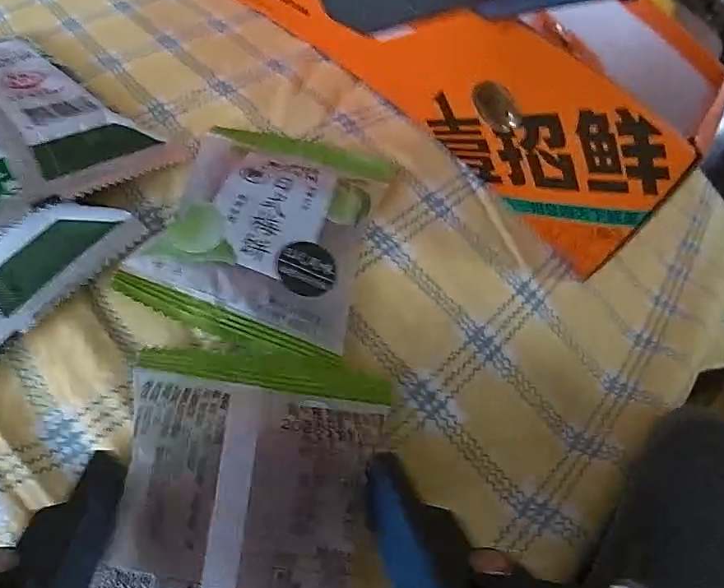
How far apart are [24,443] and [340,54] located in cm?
19.7

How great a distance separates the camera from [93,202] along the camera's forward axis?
146 millimetres

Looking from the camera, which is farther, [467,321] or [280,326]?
[467,321]

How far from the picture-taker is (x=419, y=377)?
0.146 meters

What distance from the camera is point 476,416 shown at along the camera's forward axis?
0.474 feet

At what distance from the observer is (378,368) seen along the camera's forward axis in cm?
14.4

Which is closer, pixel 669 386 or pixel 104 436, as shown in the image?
pixel 104 436

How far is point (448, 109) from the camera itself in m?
0.187

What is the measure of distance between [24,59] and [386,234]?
158 millimetres

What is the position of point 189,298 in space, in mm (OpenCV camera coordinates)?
(-46, 1, 131)

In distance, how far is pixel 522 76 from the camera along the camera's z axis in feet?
0.496

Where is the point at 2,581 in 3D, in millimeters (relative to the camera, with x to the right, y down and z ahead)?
(-55, 46, 56)

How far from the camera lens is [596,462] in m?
0.144

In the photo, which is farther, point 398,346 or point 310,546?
point 398,346

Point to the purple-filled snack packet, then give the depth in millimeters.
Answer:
(247, 527), 103 millimeters

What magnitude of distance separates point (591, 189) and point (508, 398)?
3.01 inches

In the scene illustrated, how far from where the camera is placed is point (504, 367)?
15.6cm
